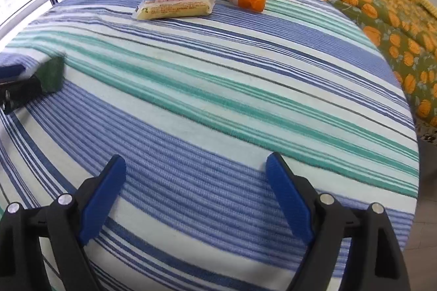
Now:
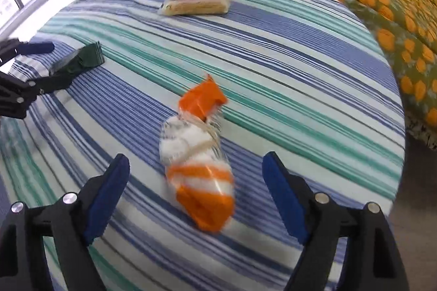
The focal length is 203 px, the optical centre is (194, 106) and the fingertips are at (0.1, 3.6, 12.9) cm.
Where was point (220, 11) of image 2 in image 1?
[203, 12]
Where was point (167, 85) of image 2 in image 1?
[146, 96]
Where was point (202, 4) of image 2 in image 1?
[183, 5]
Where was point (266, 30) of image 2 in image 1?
[257, 30]
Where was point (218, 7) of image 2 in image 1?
[201, 7]
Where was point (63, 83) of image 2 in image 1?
[23, 99]
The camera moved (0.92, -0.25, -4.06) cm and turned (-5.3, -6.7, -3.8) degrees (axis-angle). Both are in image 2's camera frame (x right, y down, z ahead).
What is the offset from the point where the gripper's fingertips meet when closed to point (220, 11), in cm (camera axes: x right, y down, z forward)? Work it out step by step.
Match in image 1: (203, 12)
Lens distortion: too large to triangulate
Depth ≈ 25.1 cm
Right of the camera ≈ 3.5 cm
Down from the camera ≈ -12.9 cm
From the fingertips = (right, down, depth) - fingertips = (3.5, -12.9, 25.1) - (0.1, 3.6, 12.9) = (3.4, -16.5, 12.2) cm
Between the fingers? no
